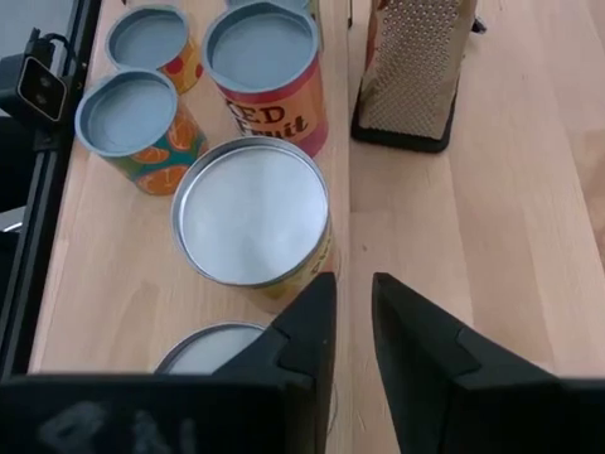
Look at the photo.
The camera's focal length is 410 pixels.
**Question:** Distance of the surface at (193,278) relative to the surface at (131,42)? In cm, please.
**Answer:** 18.7 cm

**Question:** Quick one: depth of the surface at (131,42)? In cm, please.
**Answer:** 30.9 cm

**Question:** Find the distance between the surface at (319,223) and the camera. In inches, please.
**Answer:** 6.7 in

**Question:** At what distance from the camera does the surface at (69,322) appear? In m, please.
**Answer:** 0.268 m

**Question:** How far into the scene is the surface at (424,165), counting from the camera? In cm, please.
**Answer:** 32.1 cm

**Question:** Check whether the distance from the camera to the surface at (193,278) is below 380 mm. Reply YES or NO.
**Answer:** YES

